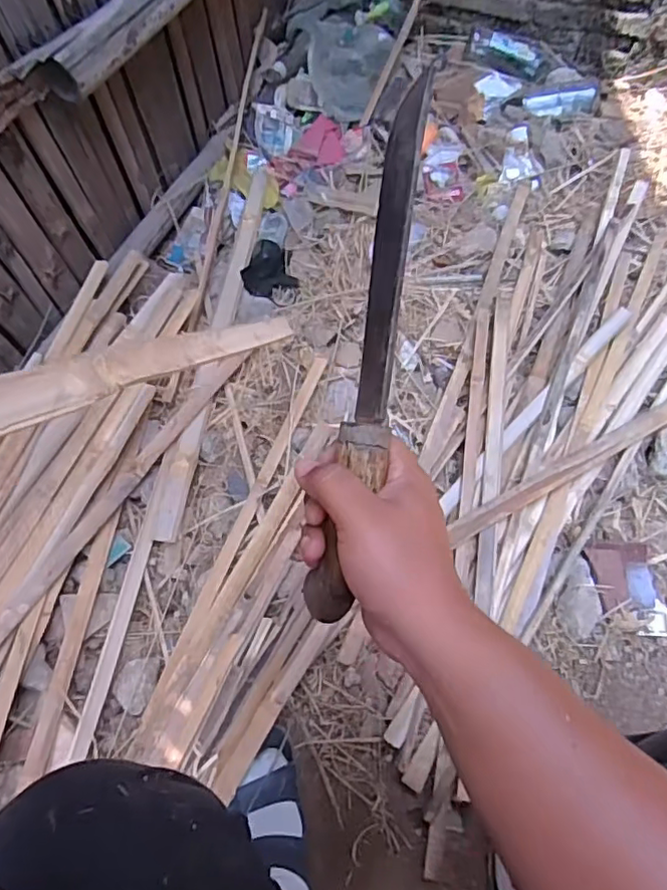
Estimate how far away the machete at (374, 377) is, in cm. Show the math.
Endpoints: (430, 66), (325, 622)
True size: about 34.0 cm
Size in the image = sqrt((430 - 325)^2 + (622 - 66)^2) = 566 px
Focal length: about 590 px
Depth = focal length * true size / size in the image = 590 * 34.0 / 566 = 35.4 cm
